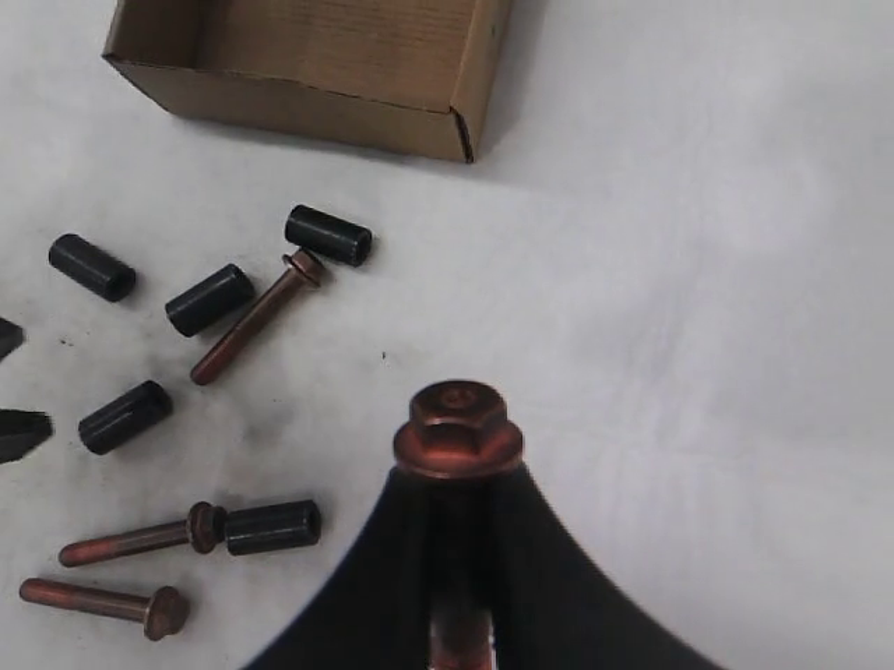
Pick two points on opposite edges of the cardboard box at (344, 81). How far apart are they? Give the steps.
Physical size ≈ 14.9 cm
Opposite edges: (129, 81), (493, 81)
Apparent size = 493 - 129 = 364 px
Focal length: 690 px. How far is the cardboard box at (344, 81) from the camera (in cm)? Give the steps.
Distance = focal length * physical size / apparent size = 690 * 14.9 / 364 = 28.2 cm
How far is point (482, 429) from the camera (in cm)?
10.0
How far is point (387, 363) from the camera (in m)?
0.286
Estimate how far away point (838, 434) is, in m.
0.264
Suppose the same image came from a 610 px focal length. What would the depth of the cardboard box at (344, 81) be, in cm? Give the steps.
Distance = focal length * physical size / apparent size = 610 * 14.9 / 364 = 25.0 cm
